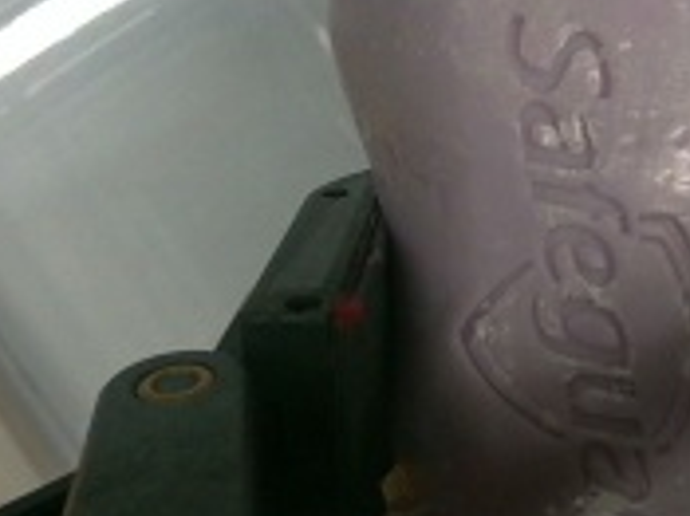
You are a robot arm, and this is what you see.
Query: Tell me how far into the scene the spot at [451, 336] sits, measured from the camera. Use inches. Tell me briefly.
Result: Somewhere near 3.0 in.
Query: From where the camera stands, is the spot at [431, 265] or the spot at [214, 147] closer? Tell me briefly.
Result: The spot at [431, 265], by the look of it.
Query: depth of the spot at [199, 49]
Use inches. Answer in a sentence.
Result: I'd estimate 6.5 in.
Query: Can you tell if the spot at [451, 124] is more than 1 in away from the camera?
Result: yes
